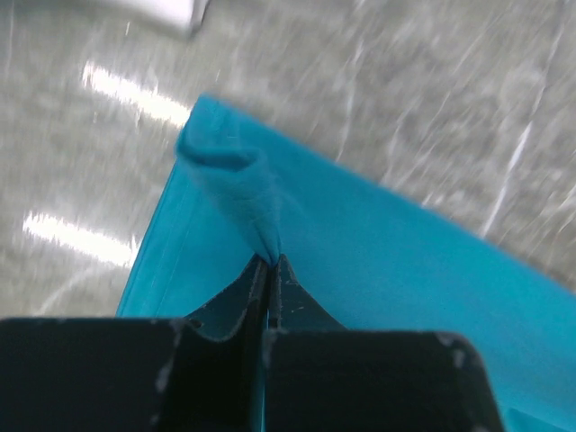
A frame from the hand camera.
Query: Report the point-to-point distance between the spot at (91, 201) and the cloth at (244, 193). In inches, please.
Result: 3.2 inches
Query: Report the point-to-point distance between the spot at (180, 113) and the spot at (15, 188). In inches, please.
Result: 3.6 inches
Query: Report the point-to-point distance between the spot at (472, 227) and the spot at (544, 293). In inches, please.
Result: 3.4 inches
Query: Report the point-to-point distance between the spot at (574, 293) and the spot at (144, 325). In inches, please.
Result: 13.4 inches
Query: Estimate the distance between the camera and the spot at (574, 293). In inches, please.
Result: 10.7 inches
Query: How much farther from the viewer is the spot at (472, 227) than the spot at (144, 325) (inches)?
Result: 8.1 inches
